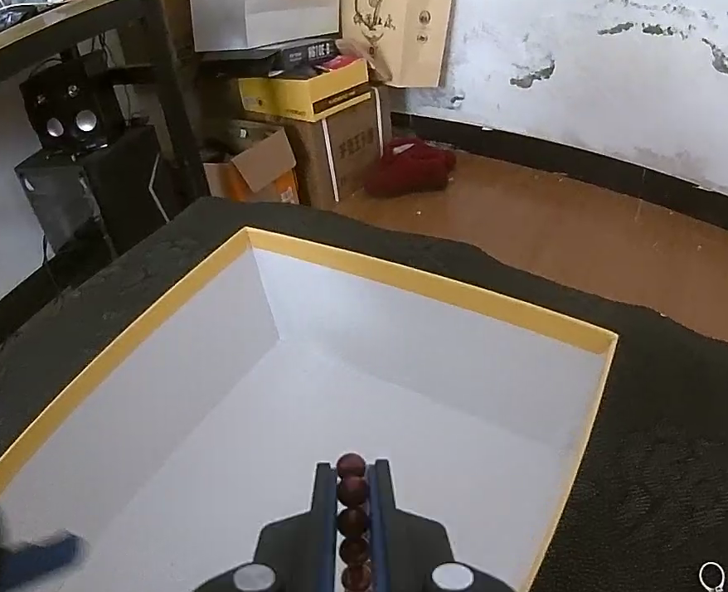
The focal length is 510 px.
> How far away from the viewer does the point at (528, 178) sit in cm? A rough figure will do. Reply in plain English.
In this image, the depth of the point at (528, 178) is roughly 150 cm.
> What's the distance to the point at (707, 574) from the camera position in cm? A rough figure will do. Reply in plain English.
The point at (707, 574) sits 22 cm from the camera.
> hey which is further back, the point at (37, 536) or the point at (622, 147)
Reply in plain English.
Of the point at (37, 536) and the point at (622, 147), the one with the larger depth is the point at (622, 147).
> Estimate the real-world distance between the point at (275, 413) and the point at (152, 588). Answer in cm. A rough figure will do. Reply in plain English.
The point at (275, 413) and the point at (152, 588) sit about 15 cm from each other.
> Taking depth into account, what's the distance between the point at (443, 3) and the point at (528, 178) in cm? A rough figure will do. Reply in plain English.
distance from the point at (443, 3) to the point at (528, 178) is roughly 60 cm
> If I'm looking through this camera, how far away is the point at (152, 588) in cm? A rough figure will do. Reply in plain English.
The distance between the lens and the point at (152, 588) is 25 cm.
